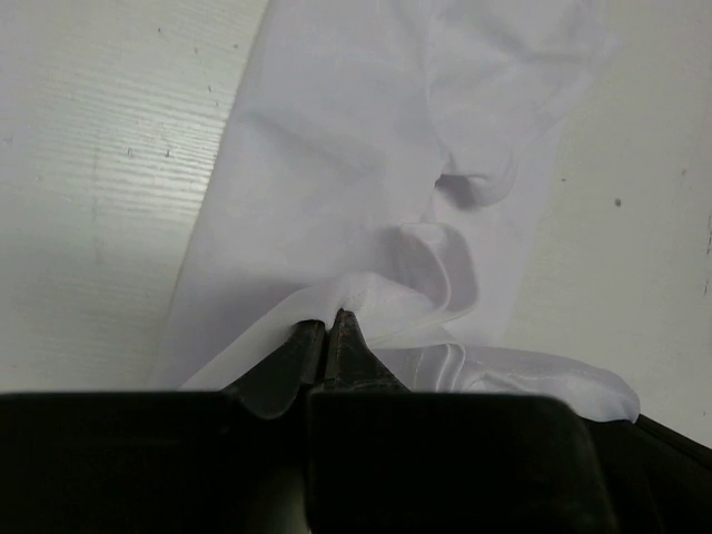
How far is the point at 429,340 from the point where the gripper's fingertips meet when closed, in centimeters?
6.5

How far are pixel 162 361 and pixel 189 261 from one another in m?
0.054

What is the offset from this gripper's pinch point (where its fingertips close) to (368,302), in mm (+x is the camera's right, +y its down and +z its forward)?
(14, -4, 34)

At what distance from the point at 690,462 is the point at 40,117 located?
12.03 inches

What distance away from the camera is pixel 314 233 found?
0.790 ft

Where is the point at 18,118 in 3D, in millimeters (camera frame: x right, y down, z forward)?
(-152, -70, 199)

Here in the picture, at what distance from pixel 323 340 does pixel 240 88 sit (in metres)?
0.170

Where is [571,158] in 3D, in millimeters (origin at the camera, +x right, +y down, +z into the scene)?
(158, -79, 305)

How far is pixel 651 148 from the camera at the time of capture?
1.081 feet

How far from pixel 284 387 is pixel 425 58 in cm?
23.1

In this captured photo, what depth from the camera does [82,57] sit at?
8.07 inches

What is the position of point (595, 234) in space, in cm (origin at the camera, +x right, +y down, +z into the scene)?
(18.3, -2.7, 31.9)

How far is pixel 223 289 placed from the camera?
0.231m

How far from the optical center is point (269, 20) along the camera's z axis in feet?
0.755

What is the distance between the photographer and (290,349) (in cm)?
10.4

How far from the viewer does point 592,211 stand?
0.316 metres

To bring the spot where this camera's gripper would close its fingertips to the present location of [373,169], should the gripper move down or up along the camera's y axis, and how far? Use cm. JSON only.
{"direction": "up", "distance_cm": 7.4}

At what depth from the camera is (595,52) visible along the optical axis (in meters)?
0.294

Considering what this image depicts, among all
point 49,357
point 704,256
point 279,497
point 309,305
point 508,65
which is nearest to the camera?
point 279,497

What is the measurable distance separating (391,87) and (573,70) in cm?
13.7

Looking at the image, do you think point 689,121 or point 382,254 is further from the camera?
point 689,121

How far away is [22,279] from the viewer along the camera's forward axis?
8.09 inches

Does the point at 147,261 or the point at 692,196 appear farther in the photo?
the point at 692,196

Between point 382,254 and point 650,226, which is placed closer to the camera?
point 382,254

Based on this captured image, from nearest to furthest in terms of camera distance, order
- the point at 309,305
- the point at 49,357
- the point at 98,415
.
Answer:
the point at 98,415, the point at 309,305, the point at 49,357

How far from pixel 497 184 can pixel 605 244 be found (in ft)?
0.379

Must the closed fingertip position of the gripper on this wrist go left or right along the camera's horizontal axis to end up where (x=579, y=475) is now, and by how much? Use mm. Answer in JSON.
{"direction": "right", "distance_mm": 22}
